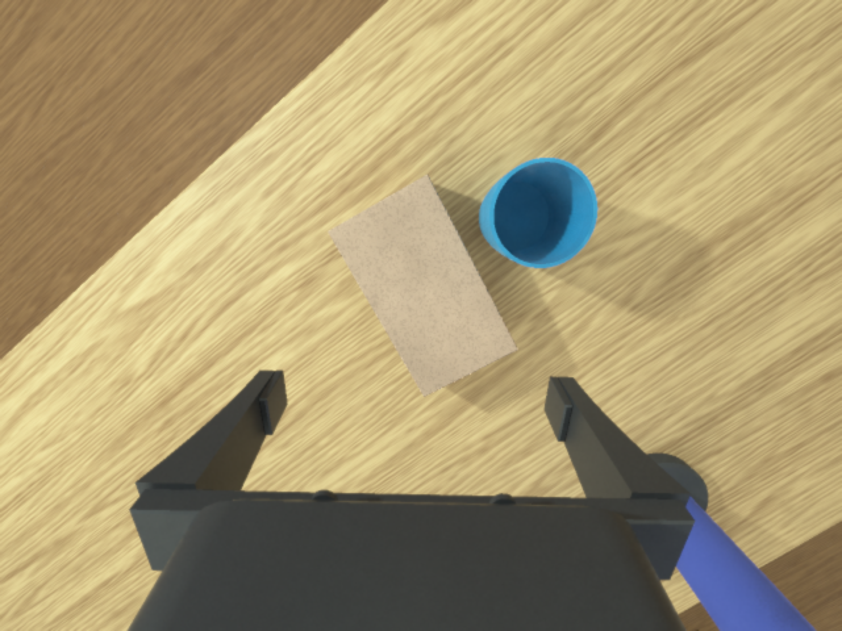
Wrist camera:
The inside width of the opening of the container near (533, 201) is 7cm.
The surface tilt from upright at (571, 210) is 2 degrees.
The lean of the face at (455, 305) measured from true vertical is 90 degrees.
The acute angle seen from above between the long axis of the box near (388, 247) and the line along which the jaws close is 60 degrees.
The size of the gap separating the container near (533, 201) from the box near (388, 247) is 2cm.
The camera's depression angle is 77 degrees.
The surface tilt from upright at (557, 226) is 4 degrees.
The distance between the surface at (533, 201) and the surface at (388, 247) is 13cm.
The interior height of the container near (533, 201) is 9cm.
